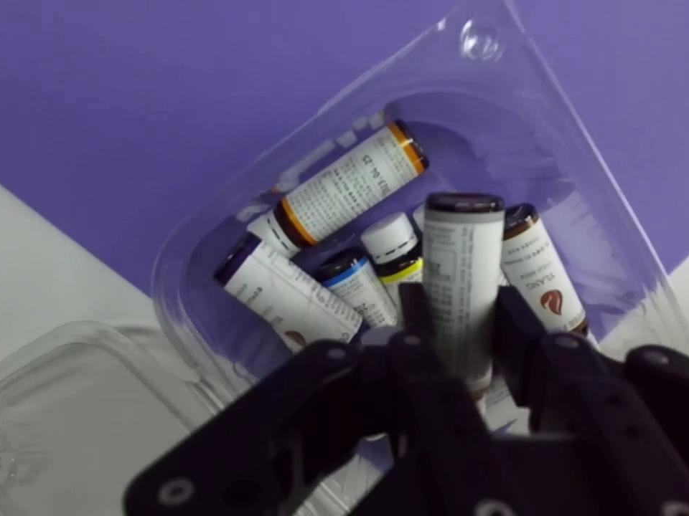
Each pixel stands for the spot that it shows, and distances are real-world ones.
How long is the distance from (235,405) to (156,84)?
0.17m

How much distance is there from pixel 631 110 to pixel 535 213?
64mm

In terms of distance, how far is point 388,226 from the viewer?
0.706ft

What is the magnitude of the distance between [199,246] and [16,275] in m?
0.08

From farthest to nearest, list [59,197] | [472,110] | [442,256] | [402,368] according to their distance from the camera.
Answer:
[59,197] → [472,110] → [442,256] → [402,368]

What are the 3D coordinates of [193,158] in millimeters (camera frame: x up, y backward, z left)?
(43, -231, 65)

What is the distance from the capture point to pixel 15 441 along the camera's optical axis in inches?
10.48

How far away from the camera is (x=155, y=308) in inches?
9.81

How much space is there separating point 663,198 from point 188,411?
24.7cm

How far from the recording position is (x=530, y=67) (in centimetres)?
16.3

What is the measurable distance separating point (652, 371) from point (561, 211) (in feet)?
0.39

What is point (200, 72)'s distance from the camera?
222 mm

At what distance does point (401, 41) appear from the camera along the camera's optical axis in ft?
0.72

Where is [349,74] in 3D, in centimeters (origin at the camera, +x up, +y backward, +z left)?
(7.8, -22.2, -0.2)

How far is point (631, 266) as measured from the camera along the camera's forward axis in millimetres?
243

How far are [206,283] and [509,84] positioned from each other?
0.15m

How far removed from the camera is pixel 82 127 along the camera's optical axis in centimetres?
22.8

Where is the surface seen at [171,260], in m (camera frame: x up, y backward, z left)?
(-0.001, -0.243, 0.078)

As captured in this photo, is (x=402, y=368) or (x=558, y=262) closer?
(x=402, y=368)

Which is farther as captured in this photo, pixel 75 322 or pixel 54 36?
pixel 75 322

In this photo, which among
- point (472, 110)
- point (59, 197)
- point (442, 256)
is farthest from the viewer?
point (59, 197)

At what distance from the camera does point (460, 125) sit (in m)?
0.22
